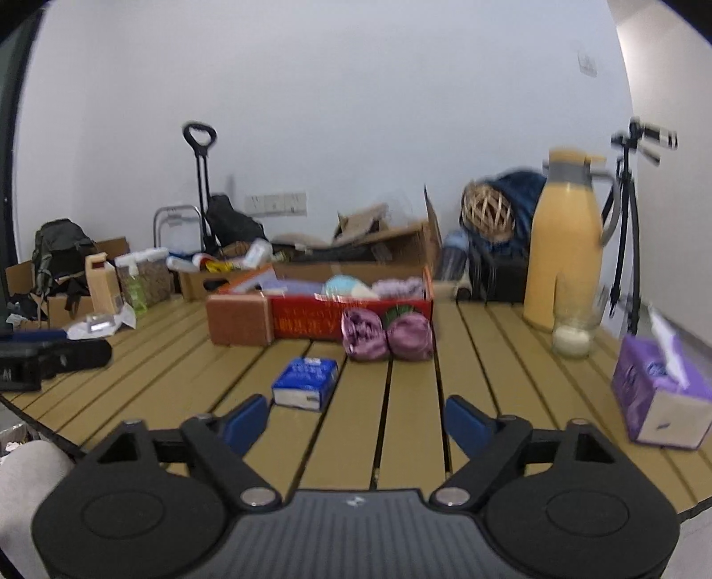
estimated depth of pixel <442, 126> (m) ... 1.00
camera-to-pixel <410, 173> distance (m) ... 1.08
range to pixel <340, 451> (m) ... 0.26
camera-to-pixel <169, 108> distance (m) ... 1.08
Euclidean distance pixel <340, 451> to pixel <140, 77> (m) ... 1.84
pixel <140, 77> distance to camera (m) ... 1.02
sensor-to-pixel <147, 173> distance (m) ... 1.20
